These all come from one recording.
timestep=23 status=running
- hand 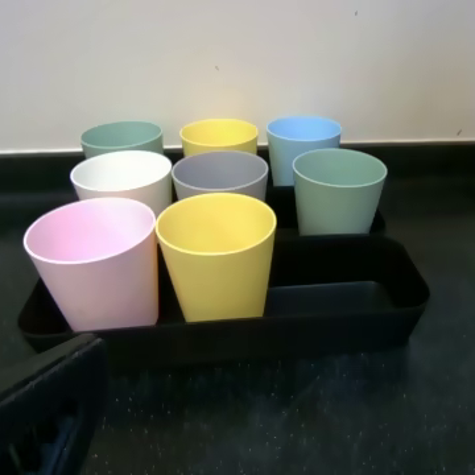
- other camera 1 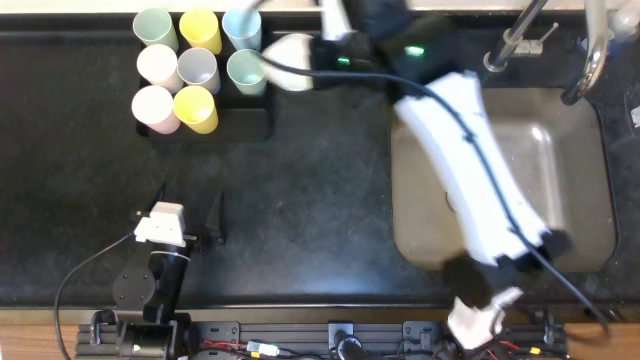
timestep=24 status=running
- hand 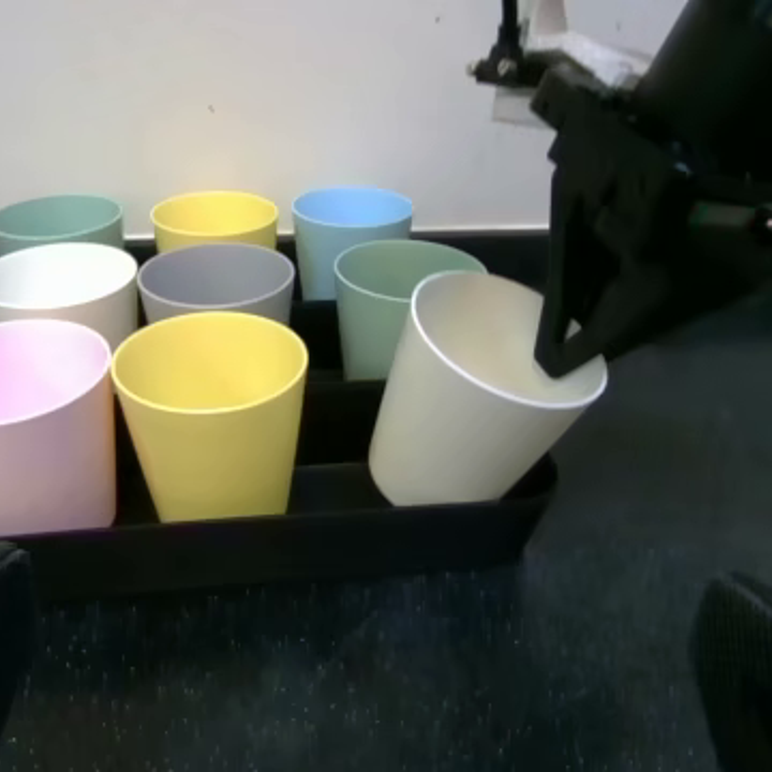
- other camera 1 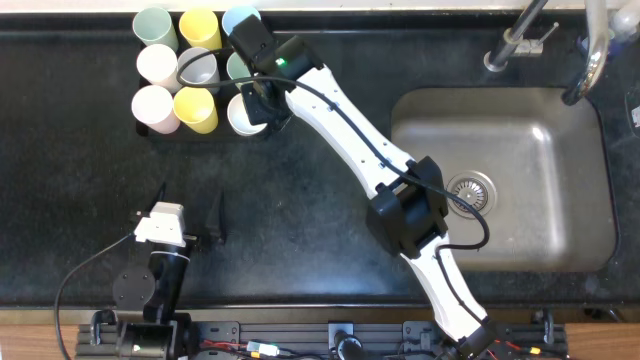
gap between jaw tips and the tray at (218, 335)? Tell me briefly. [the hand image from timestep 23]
18.6cm in a straight line.
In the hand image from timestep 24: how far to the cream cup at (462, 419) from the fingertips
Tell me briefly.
roughly 16.5cm
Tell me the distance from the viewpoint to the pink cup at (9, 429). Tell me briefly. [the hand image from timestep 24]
It's about 23.8cm away.
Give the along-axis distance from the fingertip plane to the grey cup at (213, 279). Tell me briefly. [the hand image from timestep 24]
29.4cm.
